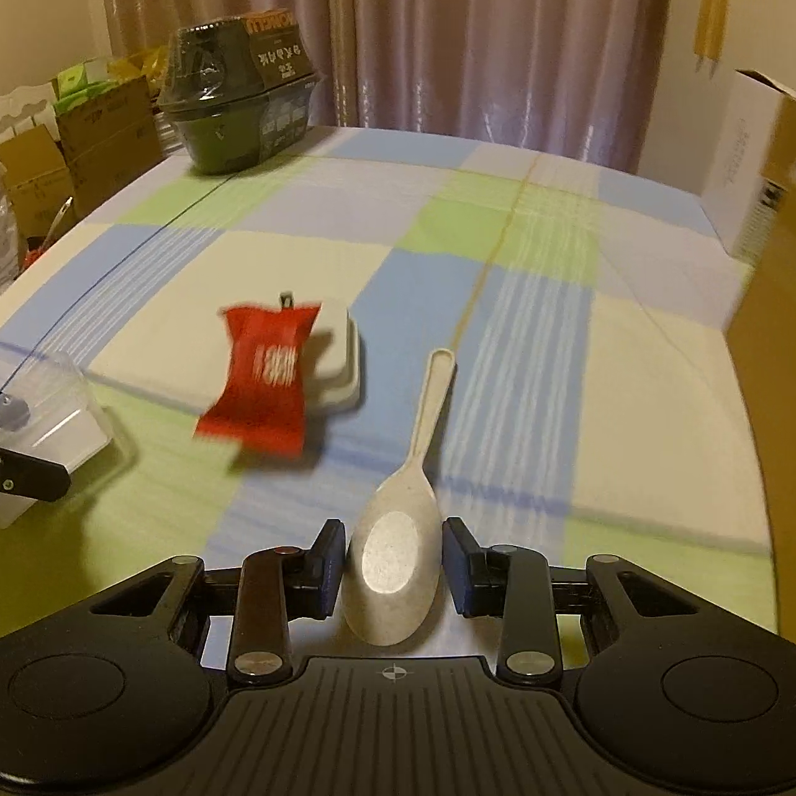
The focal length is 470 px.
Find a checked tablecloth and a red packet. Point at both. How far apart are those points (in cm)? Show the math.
Checked tablecloth: at (520, 287), depth ≈ 29.1 cm
Red packet: at (265, 380), depth ≈ 18.5 cm
Offset in the image plane ≈ 15.3 cm
Depth offset = 29.1 − 18.5 = 10.6 cm
Total distance = √(offset in the image plane² + depth offset²) = √(15.3² + 10.6²) = 18.6 cm
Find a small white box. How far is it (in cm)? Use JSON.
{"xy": [343, 362], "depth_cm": 21.3}
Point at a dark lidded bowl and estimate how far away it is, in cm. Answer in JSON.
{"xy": [228, 107], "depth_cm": 35.1}
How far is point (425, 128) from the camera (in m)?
1.198
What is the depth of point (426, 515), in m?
0.144
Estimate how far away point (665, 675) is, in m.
0.049
